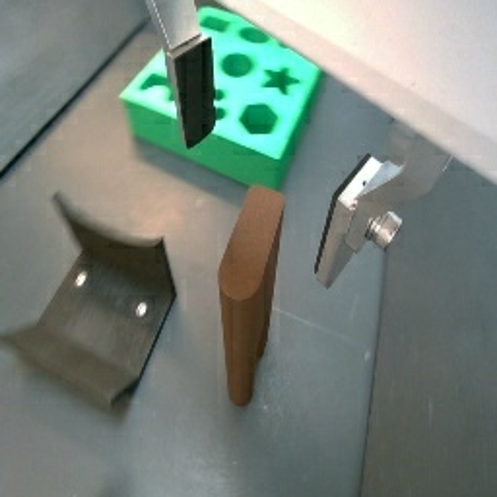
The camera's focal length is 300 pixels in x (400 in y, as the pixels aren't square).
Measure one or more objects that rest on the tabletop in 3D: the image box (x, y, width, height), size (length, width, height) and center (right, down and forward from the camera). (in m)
brown wooden block: [217, 186, 66, 220]; [0.062, 0.027, 0.150]; [0.002, 0.042, 0.231] m

